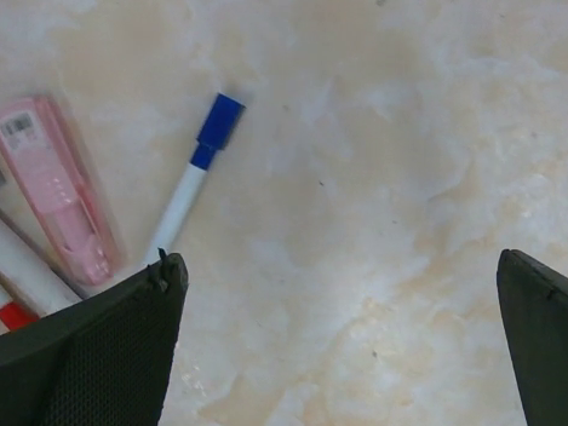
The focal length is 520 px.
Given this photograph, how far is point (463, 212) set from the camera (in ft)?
0.786

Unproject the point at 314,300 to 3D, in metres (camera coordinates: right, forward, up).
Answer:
(0.015, 0.249, -0.041)

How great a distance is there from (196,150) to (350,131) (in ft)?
0.226

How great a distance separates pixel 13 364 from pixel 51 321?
2.4cm

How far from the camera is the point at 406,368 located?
25.1 cm

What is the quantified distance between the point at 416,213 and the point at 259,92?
3.58 inches

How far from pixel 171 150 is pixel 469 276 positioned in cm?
15.1

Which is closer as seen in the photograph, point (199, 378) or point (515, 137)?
point (515, 137)

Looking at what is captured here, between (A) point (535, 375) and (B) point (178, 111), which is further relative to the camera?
(B) point (178, 111)

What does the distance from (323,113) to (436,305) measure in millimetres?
106

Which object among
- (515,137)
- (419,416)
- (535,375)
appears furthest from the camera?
(419,416)

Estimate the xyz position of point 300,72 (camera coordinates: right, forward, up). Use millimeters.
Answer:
(8, 235, 64)

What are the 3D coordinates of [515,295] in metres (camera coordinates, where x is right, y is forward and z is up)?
(0.058, 0.126, -0.021)

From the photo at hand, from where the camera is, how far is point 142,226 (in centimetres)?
24.8

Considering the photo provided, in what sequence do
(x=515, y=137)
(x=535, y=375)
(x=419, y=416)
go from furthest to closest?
(x=419, y=416) > (x=515, y=137) > (x=535, y=375)

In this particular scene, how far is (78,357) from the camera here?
0.306 ft

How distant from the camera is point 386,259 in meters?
0.245

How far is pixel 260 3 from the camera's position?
232 mm

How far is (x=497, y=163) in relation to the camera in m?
0.235

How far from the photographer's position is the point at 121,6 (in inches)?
9.27

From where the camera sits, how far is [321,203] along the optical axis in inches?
9.55

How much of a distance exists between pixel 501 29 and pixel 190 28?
14.1 centimetres
